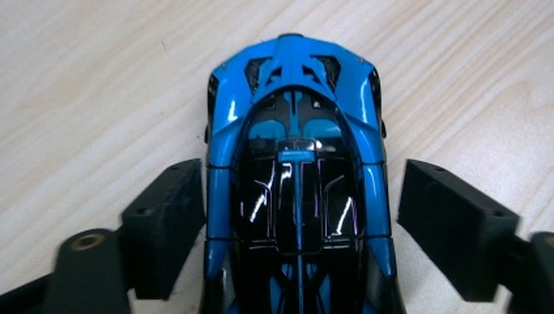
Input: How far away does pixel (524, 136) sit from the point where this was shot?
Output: around 4.8 inches
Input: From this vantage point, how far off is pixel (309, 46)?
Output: around 3.9 inches
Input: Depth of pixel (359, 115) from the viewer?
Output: around 3.7 inches
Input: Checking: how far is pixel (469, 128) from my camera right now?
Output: around 4.9 inches
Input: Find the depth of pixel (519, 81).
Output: around 5.1 inches
